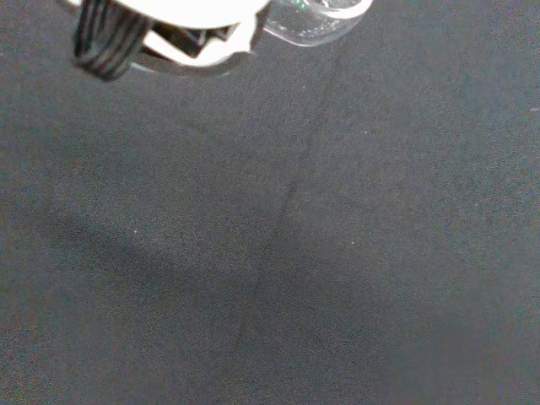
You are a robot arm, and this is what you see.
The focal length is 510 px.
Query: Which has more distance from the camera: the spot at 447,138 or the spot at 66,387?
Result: spot at 447,138
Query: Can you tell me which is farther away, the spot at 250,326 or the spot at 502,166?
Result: spot at 502,166
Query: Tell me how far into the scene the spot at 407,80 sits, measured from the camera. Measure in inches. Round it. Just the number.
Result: 11
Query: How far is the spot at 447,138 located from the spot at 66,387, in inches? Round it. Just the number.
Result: 8
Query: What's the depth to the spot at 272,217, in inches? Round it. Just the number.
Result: 9
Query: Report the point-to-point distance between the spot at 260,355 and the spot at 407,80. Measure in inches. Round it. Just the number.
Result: 6
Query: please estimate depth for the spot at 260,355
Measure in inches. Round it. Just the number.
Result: 8
